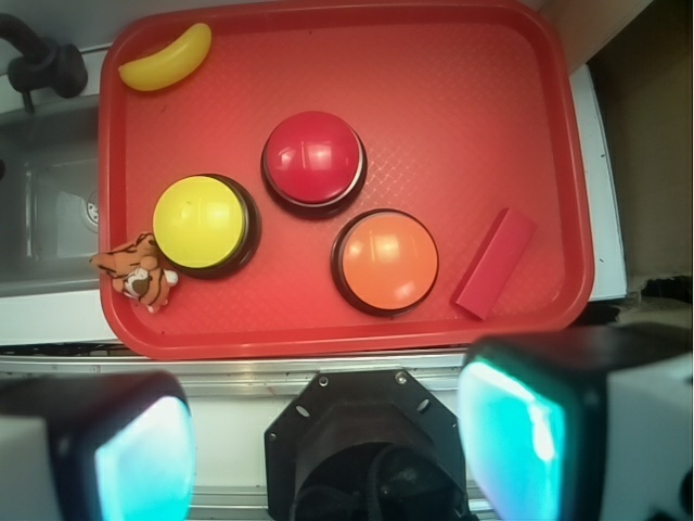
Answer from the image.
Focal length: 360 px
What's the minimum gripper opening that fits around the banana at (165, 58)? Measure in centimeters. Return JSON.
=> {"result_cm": 3.1}
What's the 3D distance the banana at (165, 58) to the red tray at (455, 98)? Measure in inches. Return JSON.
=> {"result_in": 10.8}
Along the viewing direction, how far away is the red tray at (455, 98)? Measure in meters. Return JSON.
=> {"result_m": 0.336}
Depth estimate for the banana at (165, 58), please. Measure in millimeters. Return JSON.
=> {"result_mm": 314}
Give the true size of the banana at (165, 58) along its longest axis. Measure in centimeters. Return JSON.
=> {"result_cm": 8.9}
